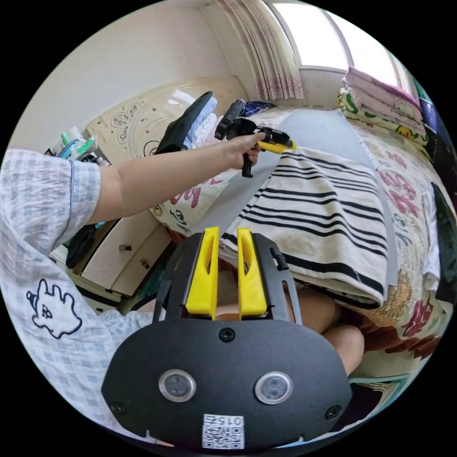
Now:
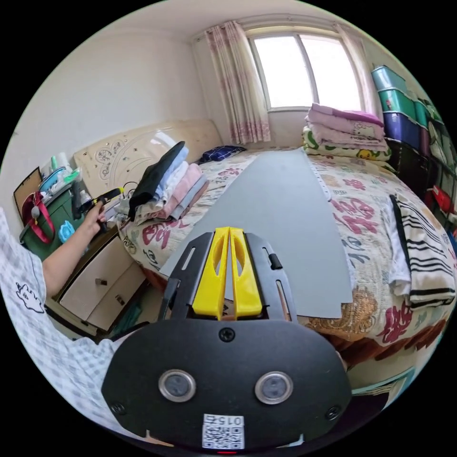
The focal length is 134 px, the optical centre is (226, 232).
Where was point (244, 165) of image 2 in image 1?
[277, 121]
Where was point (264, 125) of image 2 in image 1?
[296, 82]
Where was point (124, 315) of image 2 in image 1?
[148, 279]
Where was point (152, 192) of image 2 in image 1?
[180, 144]
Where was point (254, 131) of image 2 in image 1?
[285, 87]
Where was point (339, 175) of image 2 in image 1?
[381, 145]
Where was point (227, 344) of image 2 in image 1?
on the gripper
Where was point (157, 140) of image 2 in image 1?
[174, 100]
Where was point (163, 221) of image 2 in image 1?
hidden
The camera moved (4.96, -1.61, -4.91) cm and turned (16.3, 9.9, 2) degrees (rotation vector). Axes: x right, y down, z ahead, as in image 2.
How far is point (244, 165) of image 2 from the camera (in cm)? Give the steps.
In image 1: (277, 121)
Lens distortion: too large to triangulate
Estimated depth ≈ 108.8 cm
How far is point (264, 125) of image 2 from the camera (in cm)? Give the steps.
In image 1: (296, 82)
Lens distortion: too large to triangulate
Estimated depth ≈ 151.8 cm
